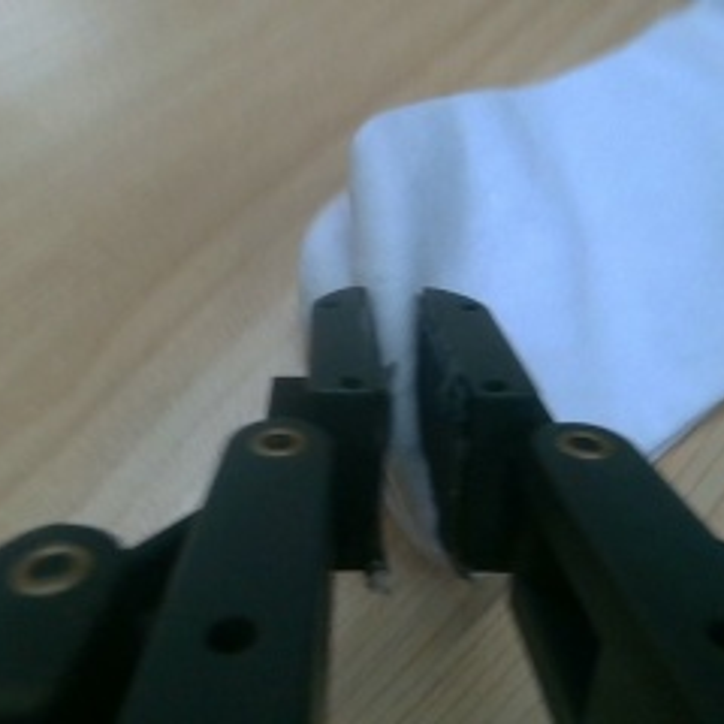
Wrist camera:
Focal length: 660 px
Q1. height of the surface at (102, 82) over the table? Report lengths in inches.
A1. 0.0

